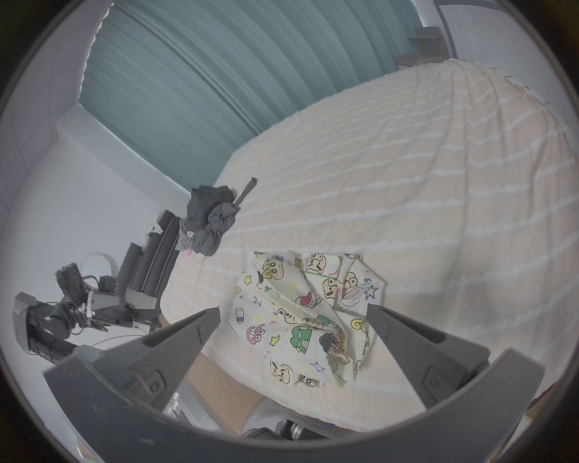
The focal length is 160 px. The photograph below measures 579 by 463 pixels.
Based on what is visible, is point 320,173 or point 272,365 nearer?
point 272,365

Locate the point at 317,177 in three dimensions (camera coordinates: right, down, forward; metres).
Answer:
(0.087, -0.166, 0.460)

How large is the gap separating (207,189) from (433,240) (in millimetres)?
844

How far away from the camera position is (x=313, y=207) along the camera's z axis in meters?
0.408

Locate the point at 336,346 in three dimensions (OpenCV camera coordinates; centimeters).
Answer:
(6.0, 14.6, 16.7)

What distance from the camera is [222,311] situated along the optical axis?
408 millimetres

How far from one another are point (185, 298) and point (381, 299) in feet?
2.363

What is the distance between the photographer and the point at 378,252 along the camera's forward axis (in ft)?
0.844

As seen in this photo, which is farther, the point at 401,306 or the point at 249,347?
the point at 249,347

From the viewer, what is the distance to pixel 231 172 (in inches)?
41.10

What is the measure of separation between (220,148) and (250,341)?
6.229 ft

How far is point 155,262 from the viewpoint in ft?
5.374

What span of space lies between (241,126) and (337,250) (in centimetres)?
160.9

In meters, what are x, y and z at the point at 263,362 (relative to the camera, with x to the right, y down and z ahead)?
(-0.050, 0.255, 0.247)

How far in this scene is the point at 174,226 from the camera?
1942 millimetres

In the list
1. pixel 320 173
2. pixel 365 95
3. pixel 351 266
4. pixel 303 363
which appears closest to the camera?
pixel 303 363

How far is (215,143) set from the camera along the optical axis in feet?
4.999

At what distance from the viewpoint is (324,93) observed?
3.369 ft

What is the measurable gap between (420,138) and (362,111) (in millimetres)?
333

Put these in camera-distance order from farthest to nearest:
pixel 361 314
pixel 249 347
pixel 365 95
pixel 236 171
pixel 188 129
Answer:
pixel 188 129
pixel 236 171
pixel 365 95
pixel 249 347
pixel 361 314

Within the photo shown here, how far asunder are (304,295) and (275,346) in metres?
0.098

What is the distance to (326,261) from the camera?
0.269 m

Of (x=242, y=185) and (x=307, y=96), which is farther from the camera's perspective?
(x=307, y=96)
